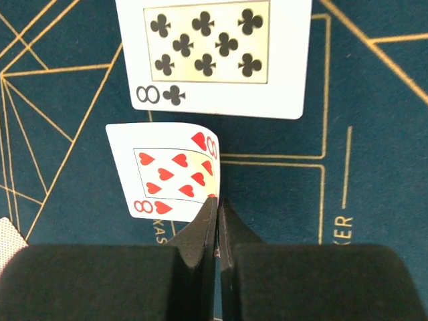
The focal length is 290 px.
Give the depth of the surface at <23, 51> relative to the camera. (in cm) Just the number. -> 16.8
Please report the distance between the lens and the surface at <297, 132>. (in cm) Just the number. -> 13.0
Who is nearer to the camera, the blue mat @ <393, 134> or the surface at <179, 301>? -> surface at <179, 301>
Need to know if the surface at <276, 270> is further from the camera than the surface at <183, 205>. True or false? -> False.
The surface at <19, 142> closer than 10 cm to the lens? True or false? -> False.
how far is the blue mat @ <393, 134> from the surface at <372, 70> in real life
(in cm) Just the number. -> 2.8
Please determine how far apart the surface at <19, 142> and the surface at <276, 270> are. (in cm) Just the number. -> 22.1
